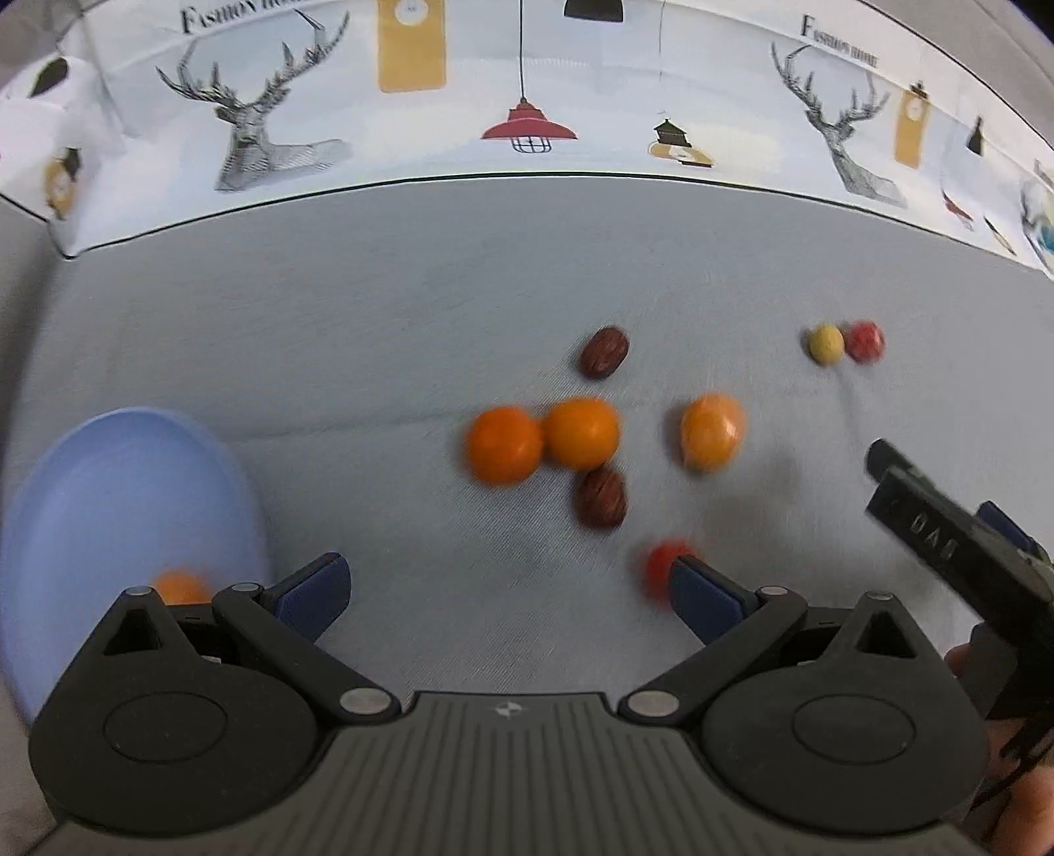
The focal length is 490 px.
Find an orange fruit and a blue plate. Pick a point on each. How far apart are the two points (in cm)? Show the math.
Orange fruit: at (502, 444), depth ≈ 21.8 cm
Blue plate: at (137, 494), depth ≈ 20.3 cm
Offset in the image plane ≈ 19.7 cm
Depth offset = 21.8 - 20.3 = 1.5 cm
Straight-line distance = sqrt(offset in the image plane^2 + depth offset^2) = sqrt(19.7^2 + 1.5^2) = 19.8 cm
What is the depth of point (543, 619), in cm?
20.6
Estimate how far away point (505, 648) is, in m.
0.199
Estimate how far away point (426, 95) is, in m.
0.348
